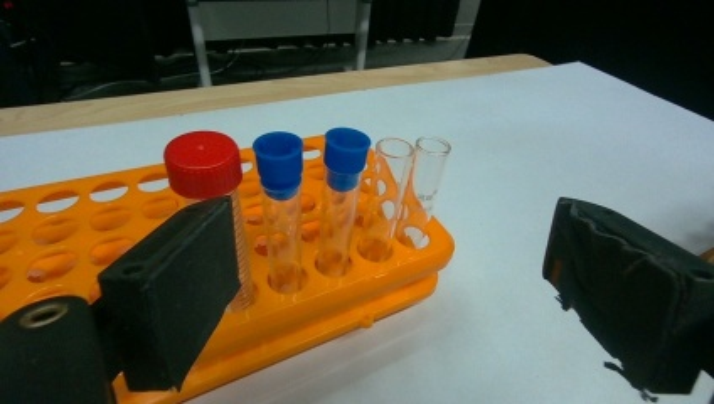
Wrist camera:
The red-capped tube at (202, 169) is less than 20 cm from camera, true? Answer yes or no.
yes

What's the camera's distance to the surface at (125, 132)? Round it. Reply in plain English.
Depth: 32 cm.

Determine the distance from the surface at (231, 285) to the red-capped tube at (202, 169). Round it. Reply in plain English.
About 3 cm, straight-line.

